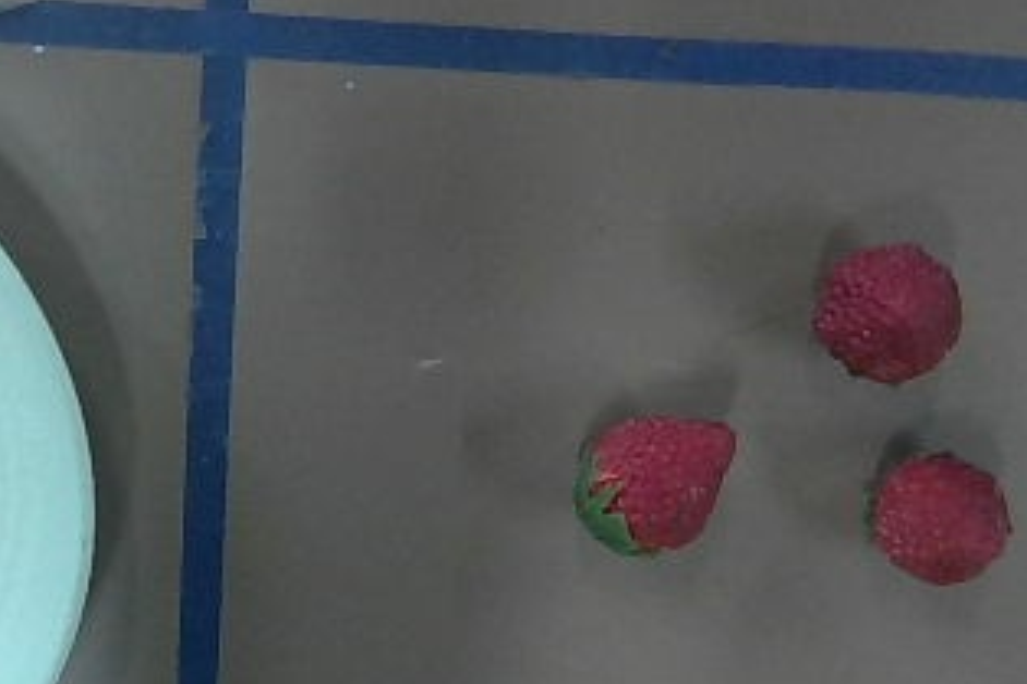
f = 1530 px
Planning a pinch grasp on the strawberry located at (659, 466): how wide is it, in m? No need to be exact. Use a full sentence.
In reality, the strawberry located at (659, 466) is 0.03 m wide.
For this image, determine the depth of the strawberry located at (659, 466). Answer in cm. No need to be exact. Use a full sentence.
Seen from the camera, the strawberry located at (659, 466) lies at a depth of 35 cm.
